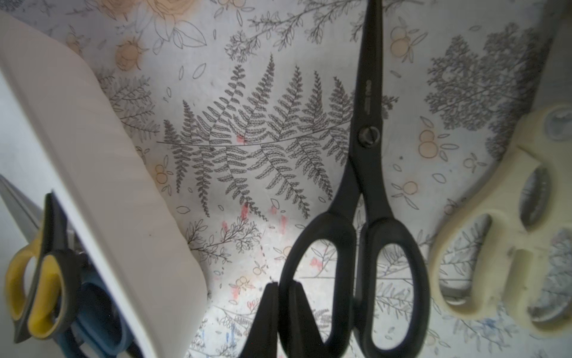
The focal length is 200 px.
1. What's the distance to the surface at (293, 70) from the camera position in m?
I'd say 0.130 m.
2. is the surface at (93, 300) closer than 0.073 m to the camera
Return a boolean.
false
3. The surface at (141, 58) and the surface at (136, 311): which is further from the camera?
The surface at (141, 58), I'd say.
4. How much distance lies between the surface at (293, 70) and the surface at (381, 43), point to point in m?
They're about 0.052 m apart.
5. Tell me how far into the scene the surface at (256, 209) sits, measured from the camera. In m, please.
Approximately 0.141 m.
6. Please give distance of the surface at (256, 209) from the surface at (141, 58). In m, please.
approx 0.128 m
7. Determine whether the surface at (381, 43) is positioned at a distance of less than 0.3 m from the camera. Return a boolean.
true
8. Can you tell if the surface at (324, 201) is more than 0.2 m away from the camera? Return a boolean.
false
